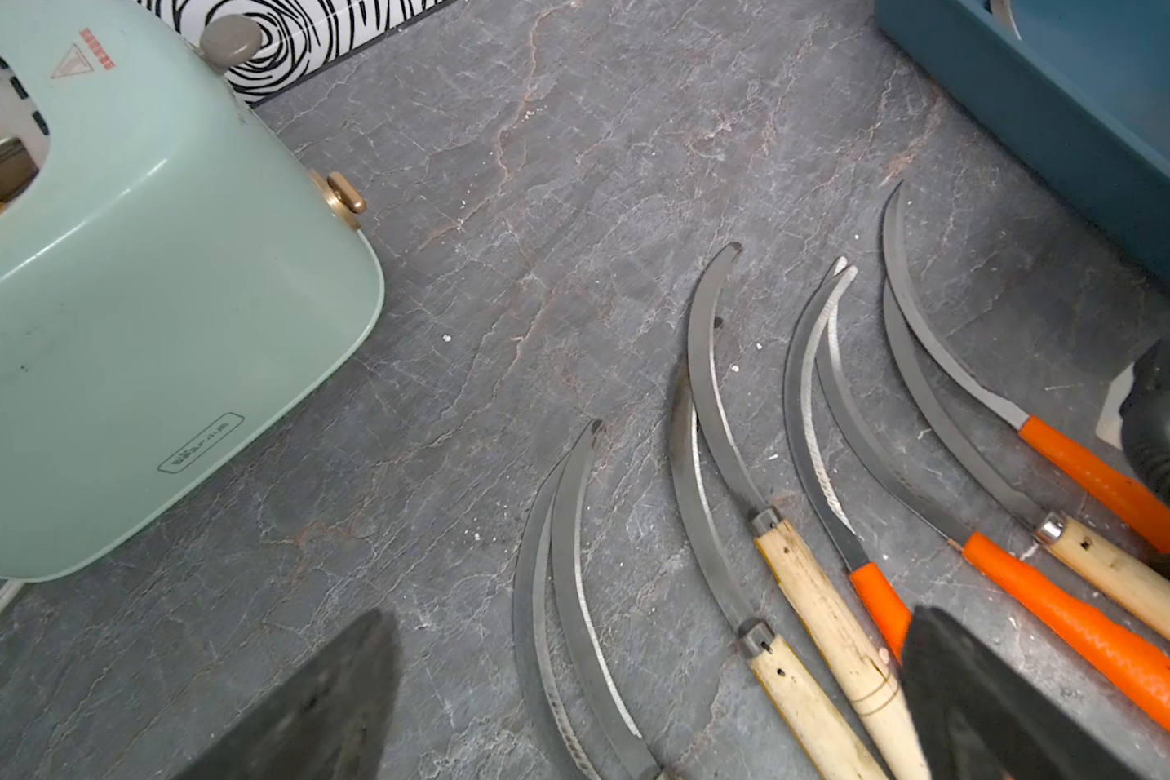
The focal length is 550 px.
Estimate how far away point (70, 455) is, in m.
0.225
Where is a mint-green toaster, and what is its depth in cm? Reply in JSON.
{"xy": [91, 349], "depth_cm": 20.4}
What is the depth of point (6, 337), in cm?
18.2
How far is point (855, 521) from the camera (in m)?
0.298
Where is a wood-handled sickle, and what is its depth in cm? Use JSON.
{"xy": [863, 675], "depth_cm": 25.2}
